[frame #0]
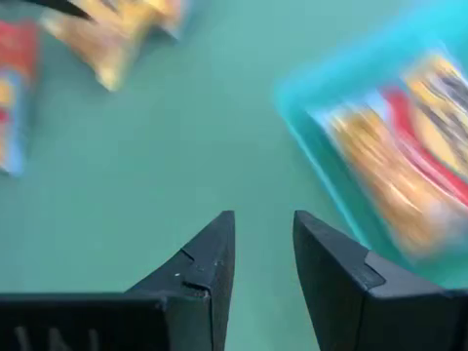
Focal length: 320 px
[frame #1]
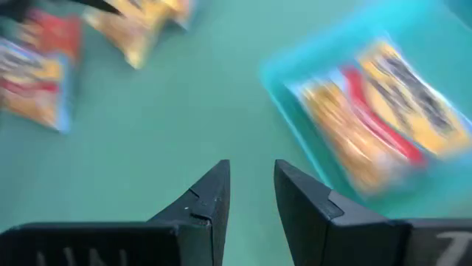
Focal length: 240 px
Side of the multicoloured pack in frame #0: right.
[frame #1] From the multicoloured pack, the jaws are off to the left as seen in the photo.
